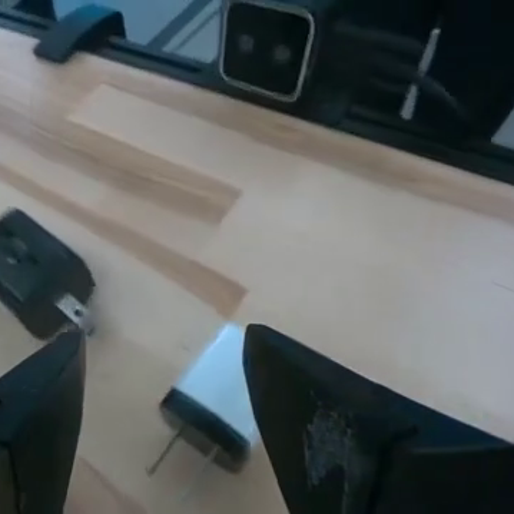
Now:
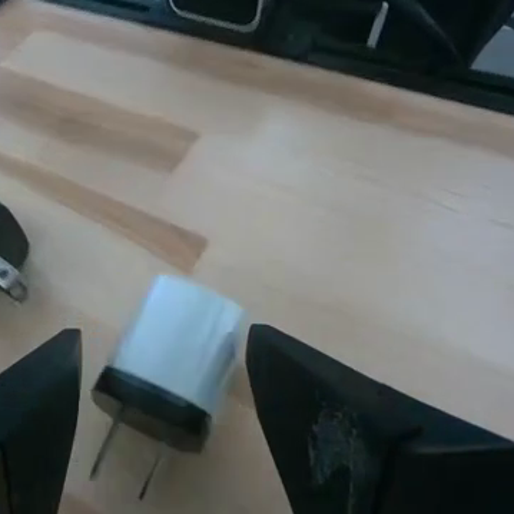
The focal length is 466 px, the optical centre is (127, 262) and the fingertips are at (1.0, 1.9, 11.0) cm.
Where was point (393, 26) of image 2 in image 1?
[421, 102]
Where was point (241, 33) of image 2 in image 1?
[283, 102]
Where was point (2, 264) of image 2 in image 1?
[76, 304]
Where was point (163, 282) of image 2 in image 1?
[227, 331]
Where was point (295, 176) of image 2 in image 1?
[323, 234]
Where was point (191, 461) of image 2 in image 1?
[228, 475]
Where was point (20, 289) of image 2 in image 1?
[90, 326]
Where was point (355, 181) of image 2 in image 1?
[377, 242]
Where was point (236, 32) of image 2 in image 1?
[279, 101]
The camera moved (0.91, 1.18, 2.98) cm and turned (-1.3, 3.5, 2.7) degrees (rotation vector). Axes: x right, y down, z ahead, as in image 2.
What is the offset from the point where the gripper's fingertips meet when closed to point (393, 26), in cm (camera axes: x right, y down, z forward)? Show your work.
Match in image 1: (421, 102)
Lens distortion: small
Without the rotation = (421, 102) rotated by (1.3, -3.5, -2.7) degrees = (377, 83)
Disparity in y = 83 - 26 = 57 px
Pixels from centre = 83 - 262 = -179 px
Depth = (focal length × move down - pixels from centre × move ahead) / disparity = (466 × 1.18 - (-179) × 2.98) / 57 = (549.88 - (-533.42)) / 57 = 1083.3 / 57 = 19.0 cm
Right of the camera ≈ 11.0 cm
Down from the camera ≈ -9.8 cm
Offset = (right, down, depth) - fingertips = (11.0, -9.8, 19.0) - (1.0, 1.9, 11.0) = (10.0, -11.7, 8.0) cm
Is that point where the fingertips would close? no
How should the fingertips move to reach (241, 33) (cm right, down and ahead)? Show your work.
Match in image 1: (283, 102)
Lens distortion: small
Without the rotation = (283, 102) rotated by (1.3, -3.5, -2.7) degrees = (245, 87)
Disparity in y = 87 - 33 = 54 px
Pixels from centre = 87 - 262 = -175 px
Depth = (focal length × move down - pixels from centre × move ahead) / disparity = (466 × 1.18 - (-175) × 2.98) / 54 = (549.88 - (-521.5)) / 54 = 1071.38 / 54 = 19.8 cm
Right of the camera = (x - centre x) × depth / focal length = (241 - 127) × 19.8 / 466 = 4.8 cm
Down from the camera = (y - centre y) × depth / focal length = (33 - 262) × 19.8 / 466 = -9.7 cm
Offset = (right, down, depth) - fingertips = (4.8, -9.7, 19.8) - (1.0, 1.9, 11.0) = (3.8, -11.6, 8.8) cm
Is that point where the fingertips would close? no
